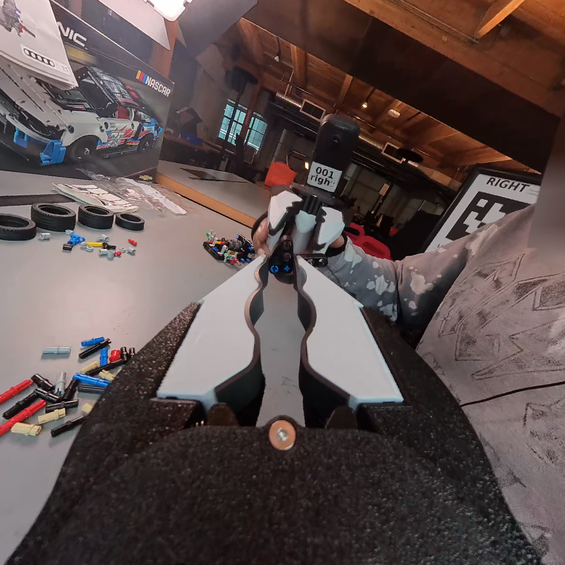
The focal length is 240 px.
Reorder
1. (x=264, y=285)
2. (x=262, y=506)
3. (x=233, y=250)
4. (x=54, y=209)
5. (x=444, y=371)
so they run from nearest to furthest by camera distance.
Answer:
1. (x=262, y=506)
2. (x=264, y=285)
3. (x=444, y=371)
4. (x=54, y=209)
5. (x=233, y=250)

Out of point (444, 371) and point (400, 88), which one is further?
point (400, 88)

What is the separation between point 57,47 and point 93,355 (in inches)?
18.35

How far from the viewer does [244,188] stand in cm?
125.3

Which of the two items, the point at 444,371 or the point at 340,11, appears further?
the point at 340,11

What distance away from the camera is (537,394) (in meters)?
0.172

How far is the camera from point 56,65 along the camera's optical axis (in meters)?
0.345

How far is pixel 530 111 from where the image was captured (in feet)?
10.156

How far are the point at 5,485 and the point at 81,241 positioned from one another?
0.925ft

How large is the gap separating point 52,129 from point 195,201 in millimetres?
340

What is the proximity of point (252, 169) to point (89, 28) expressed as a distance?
376.1cm

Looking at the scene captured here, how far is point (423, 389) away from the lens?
0.215ft

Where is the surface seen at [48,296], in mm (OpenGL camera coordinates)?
(-221, -13, -224)

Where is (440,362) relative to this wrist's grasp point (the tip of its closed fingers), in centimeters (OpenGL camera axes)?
(17.4, -10.2, -10.8)

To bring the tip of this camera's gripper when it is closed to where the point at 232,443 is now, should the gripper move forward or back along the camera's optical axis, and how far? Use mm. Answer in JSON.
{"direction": "back", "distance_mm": 102}

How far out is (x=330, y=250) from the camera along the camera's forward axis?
1.098 ft

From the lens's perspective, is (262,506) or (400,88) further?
(400,88)

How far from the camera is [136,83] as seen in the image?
51.0cm

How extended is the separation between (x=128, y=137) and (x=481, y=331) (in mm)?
747

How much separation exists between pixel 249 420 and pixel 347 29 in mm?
4460

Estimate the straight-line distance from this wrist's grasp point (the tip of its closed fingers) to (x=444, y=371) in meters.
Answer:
0.225

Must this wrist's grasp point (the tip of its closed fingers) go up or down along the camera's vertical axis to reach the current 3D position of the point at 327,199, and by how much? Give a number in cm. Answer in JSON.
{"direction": "up", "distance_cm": 8.5}

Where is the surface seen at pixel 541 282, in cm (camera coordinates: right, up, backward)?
(23.6, 0.0, -21.6)

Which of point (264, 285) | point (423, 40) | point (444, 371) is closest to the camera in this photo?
point (264, 285)

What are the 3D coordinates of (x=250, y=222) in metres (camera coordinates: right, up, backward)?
(-0.098, 0.186, -0.737)

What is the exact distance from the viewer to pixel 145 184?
1.959ft

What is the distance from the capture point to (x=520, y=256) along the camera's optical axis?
256mm
